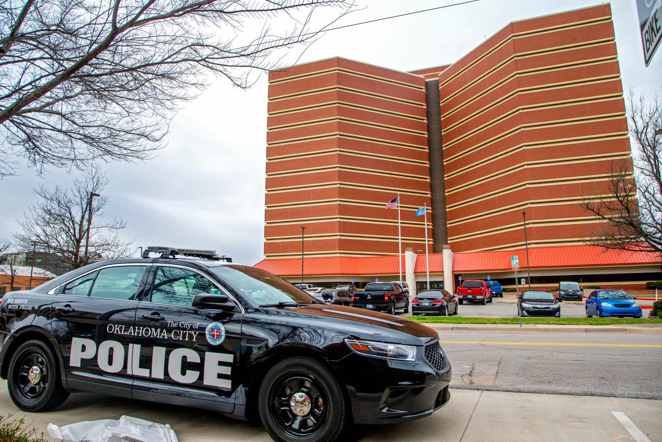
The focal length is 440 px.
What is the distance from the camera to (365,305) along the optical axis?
2091 centimetres

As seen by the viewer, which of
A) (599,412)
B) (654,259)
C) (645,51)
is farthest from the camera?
(654,259)

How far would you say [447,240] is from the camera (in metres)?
64.5

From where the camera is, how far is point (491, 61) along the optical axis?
5912 cm

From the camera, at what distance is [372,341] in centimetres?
353

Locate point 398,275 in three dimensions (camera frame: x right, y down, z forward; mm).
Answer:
(8429, 6710, 54219)

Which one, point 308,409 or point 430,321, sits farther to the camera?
point 430,321

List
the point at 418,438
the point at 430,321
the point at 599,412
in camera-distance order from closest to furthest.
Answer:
1. the point at 418,438
2. the point at 599,412
3. the point at 430,321

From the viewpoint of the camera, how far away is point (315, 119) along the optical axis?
6275 centimetres

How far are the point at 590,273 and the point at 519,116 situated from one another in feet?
66.5

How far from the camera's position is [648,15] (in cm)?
305

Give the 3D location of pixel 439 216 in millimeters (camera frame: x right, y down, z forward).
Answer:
(16563, -610, 66750)

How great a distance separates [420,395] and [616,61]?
61.9 metres

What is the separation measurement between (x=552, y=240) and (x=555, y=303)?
34.0 metres

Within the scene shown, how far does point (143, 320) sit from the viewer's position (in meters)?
4.23

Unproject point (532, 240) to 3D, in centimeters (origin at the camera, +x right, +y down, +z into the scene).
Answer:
(2339, 226, 5081)

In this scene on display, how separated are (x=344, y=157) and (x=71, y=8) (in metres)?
55.1

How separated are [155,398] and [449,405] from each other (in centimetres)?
309

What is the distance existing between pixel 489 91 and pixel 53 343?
6281cm

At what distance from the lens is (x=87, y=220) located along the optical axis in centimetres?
2691

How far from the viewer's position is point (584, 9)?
53719mm

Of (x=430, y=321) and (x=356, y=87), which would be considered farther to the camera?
(x=356, y=87)

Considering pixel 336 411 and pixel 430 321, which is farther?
pixel 430 321
